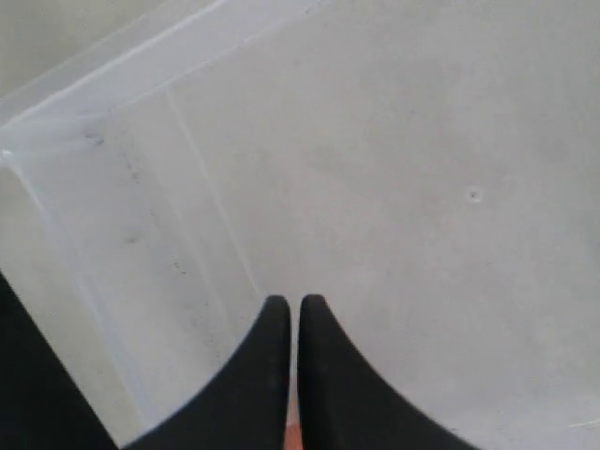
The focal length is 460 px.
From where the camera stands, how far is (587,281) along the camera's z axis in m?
0.199

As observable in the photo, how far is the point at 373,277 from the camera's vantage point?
0.219 meters

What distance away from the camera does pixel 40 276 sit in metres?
0.266

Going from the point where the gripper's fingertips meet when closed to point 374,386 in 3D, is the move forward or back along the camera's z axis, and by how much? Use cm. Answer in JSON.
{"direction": "back", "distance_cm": 4.3}

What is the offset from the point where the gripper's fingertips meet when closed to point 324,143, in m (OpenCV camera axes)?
(0.013, -0.060, 0.091)

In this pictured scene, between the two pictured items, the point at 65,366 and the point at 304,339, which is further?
the point at 65,366

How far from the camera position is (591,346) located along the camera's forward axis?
0.669 feet

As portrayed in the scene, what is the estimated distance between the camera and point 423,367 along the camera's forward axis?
0.224 m

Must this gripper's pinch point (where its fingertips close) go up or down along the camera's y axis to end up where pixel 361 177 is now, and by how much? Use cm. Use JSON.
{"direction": "up", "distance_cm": 4.5}

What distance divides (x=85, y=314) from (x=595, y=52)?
27.8 cm

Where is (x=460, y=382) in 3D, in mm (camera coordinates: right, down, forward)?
(77, 83, 221)

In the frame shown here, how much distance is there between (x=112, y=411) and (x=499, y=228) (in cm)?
23.9

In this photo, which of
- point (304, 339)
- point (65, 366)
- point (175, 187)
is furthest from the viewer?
point (65, 366)

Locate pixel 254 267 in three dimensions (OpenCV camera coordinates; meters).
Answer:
(-0.022, 0.031, 0.232)

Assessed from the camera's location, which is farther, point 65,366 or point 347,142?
point 65,366

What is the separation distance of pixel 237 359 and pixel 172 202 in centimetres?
16.1

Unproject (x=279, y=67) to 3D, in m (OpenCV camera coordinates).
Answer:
(-0.008, -0.063, 0.208)

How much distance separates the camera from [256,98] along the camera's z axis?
0.214 meters

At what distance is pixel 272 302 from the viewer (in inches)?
4.44

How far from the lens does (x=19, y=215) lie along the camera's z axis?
26.1 centimetres

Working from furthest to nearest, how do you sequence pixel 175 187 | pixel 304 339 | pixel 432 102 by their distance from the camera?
pixel 175 187 → pixel 432 102 → pixel 304 339

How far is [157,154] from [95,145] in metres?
0.036

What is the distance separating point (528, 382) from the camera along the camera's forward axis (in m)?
0.214

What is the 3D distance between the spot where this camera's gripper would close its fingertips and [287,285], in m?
0.110

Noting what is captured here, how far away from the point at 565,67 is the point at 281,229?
0.451 feet

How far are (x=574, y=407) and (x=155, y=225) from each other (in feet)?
0.713
